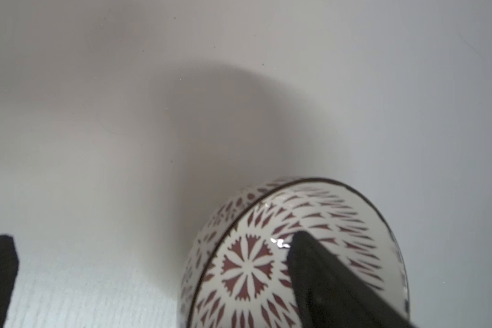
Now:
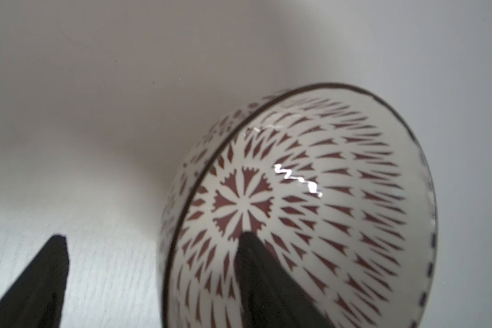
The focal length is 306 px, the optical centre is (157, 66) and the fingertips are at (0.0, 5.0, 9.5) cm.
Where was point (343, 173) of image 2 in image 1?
[331, 242]
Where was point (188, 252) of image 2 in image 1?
[201, 310]
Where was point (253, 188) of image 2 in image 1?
[256, 253]
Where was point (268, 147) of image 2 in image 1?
[267, 217]
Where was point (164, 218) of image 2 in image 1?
[183, 286]
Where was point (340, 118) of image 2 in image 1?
[324, 198]
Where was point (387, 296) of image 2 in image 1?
out of view
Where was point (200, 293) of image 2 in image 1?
out of view
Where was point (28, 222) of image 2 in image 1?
[69, 281]
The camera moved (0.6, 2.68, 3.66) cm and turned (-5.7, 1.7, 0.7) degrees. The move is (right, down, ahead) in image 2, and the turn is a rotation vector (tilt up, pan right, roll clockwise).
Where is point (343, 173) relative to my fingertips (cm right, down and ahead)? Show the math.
In image 1: (331, 242)
Lens distortion: small, but non-square pixels can throw off triangulation
Depth ~ 13.1 cm
Right of the camera ~ 8.0 cm
Down from the camera ~ 4.3 cm
Offset = (right, down, depth) - fingertips = (8.0, 4.3, 13.1) - (0.0, 5.0, 9.5) = (8.0, -0.7, 3.6) cm
Between the fingers? no
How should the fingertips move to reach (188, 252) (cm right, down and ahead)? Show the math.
In image 1: (201, 310)
Lens distortion: small, but non-square pixels can throw off triangulation
Depth ~ 13.2 cm
Right of the camera ~ 1.3 cm
Down from the camera ~ 7.5 cm
Offset = (right, down, depth) - fingertips = (1.3, 7.5, 13.2) - (0.0, 5.0, 9.5) = (1.3, 2.5, 3.7) cm
Between the fingers? no
